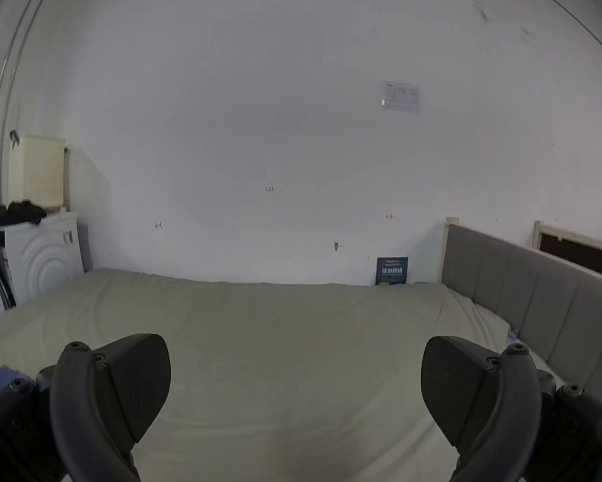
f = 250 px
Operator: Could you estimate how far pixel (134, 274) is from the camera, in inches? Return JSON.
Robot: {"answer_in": 46.4}
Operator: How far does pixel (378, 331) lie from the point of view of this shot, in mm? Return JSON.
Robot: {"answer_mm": 786}
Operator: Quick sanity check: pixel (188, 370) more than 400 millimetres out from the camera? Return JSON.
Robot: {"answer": true}
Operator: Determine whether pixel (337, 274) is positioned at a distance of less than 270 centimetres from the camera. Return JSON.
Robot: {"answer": true}
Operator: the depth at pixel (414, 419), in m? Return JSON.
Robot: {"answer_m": 0.424}
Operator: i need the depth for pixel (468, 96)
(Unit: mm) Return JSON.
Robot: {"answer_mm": 1061}
